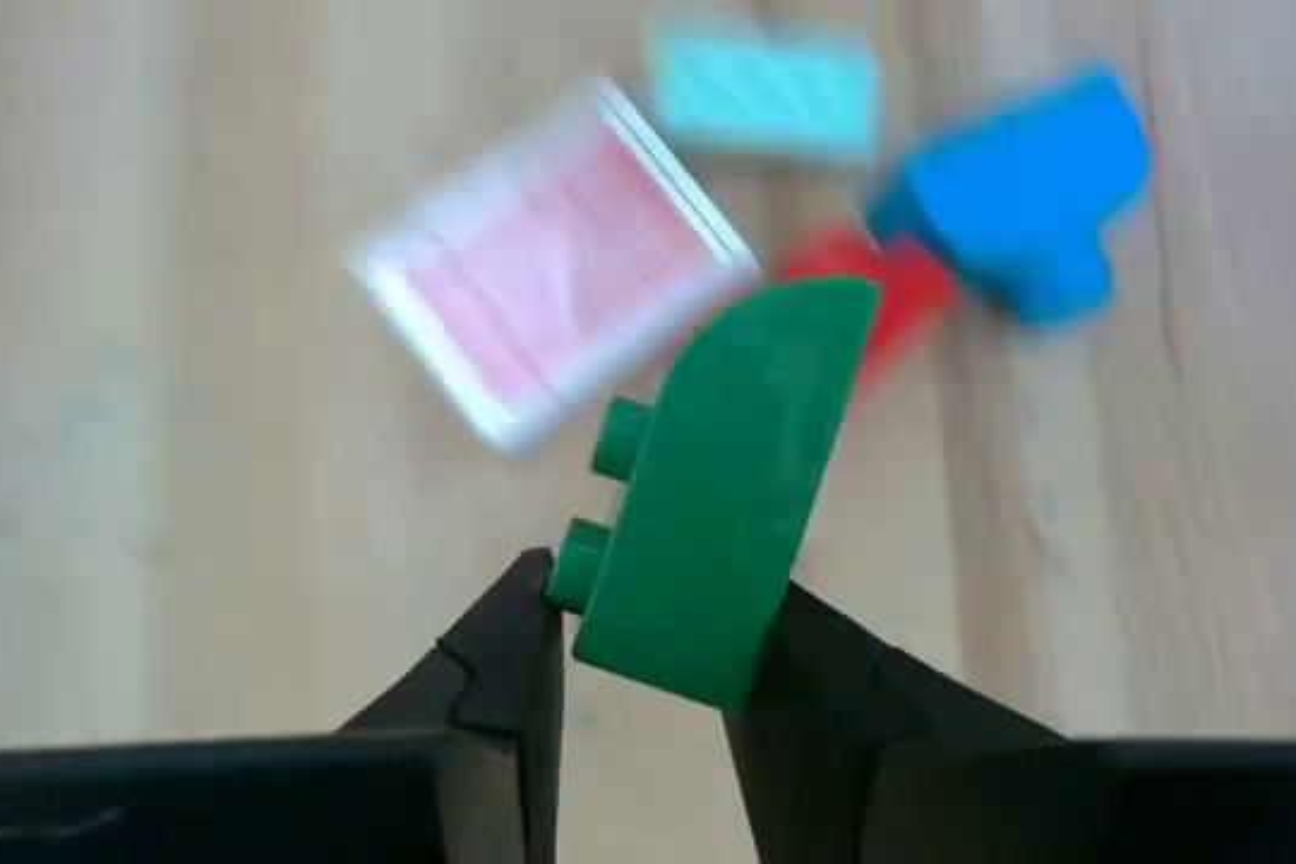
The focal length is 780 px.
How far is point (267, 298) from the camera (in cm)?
23.4
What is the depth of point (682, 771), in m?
0.217
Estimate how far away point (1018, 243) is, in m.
0.200
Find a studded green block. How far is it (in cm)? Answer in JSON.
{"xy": [716, 519], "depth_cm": 8.1}
